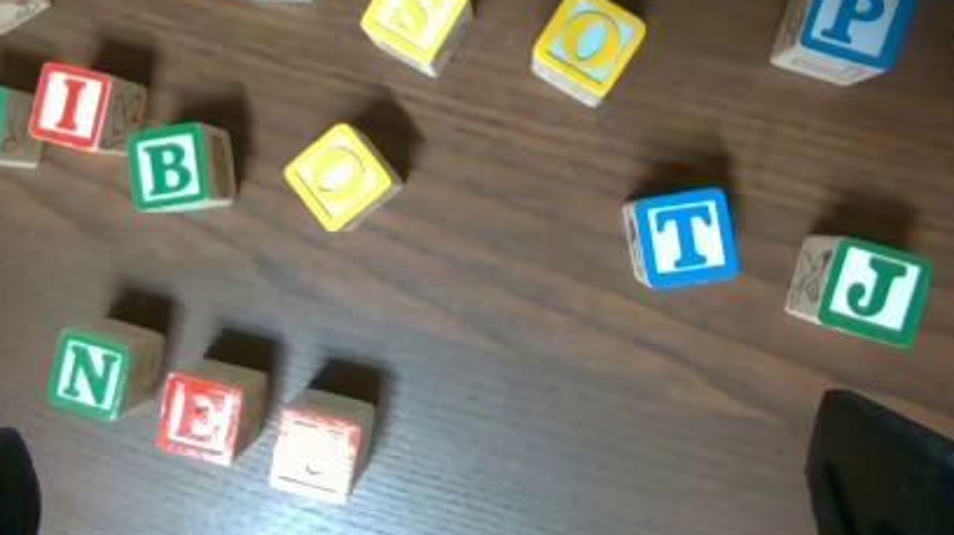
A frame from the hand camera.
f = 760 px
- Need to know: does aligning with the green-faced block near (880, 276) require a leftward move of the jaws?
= No.
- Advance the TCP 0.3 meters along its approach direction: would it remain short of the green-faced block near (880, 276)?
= No.
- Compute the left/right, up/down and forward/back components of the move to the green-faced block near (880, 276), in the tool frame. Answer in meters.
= right by 0.155; down by 0.054; forward by 0.143
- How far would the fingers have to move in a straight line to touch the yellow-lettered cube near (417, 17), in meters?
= 0.203
